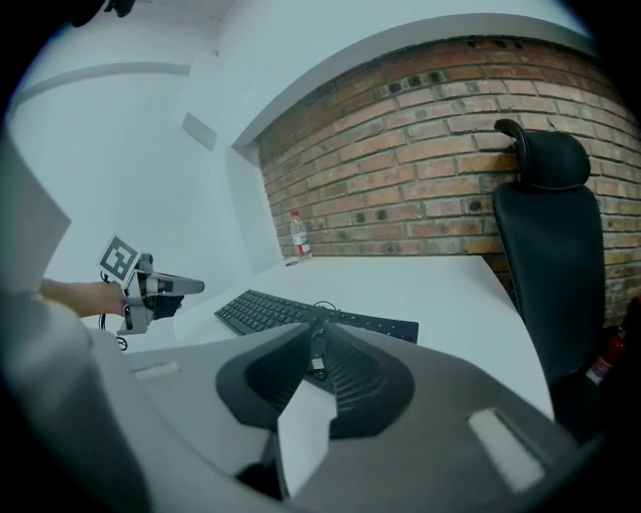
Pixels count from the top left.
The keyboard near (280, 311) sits 284 millimetres from the camera.
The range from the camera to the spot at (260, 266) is 787 millimetres.
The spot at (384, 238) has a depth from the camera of 499 millimetres.
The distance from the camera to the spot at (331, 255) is 660 millimetres.
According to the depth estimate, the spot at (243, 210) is 719 millimetres from the camera.
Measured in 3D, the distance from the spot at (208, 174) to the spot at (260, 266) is 595 millimetres.
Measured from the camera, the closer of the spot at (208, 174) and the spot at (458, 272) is the spot at (458, 272).
